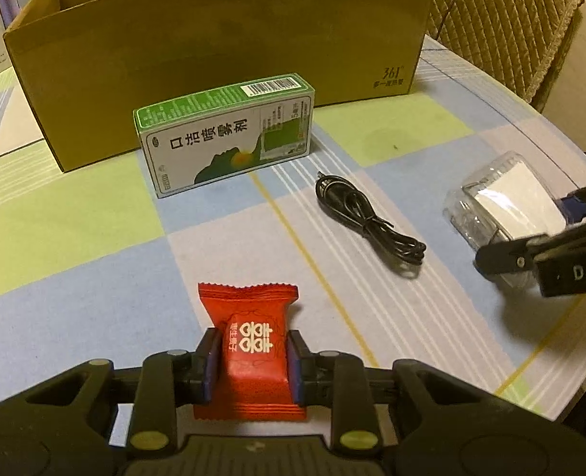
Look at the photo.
[request] Is the spot at <466, 41> nearer the camera than the spot at <163, 189> is?
[reply] nope
[request] What's the distance from my viewpoint to the spot at <501, 36>? I need it in inches.
[reply] about 26 in
[request] So how far away from us is the spot at <142, 407> in this picture? I need it in inches.
[reply] about 3 in
[request] I want to know how far the spot at <525, 332> is from the camera. I need it in inches.
[reply] about 7 in
[request] Find the depth of the spot at <167, 402>. I need it in inches.
[reply] about 3 in
[request] Compute the norm of the vector from the spot at <198, 242> to the spot at <466, 41>. I need it in inches.
[reply] about 36 in
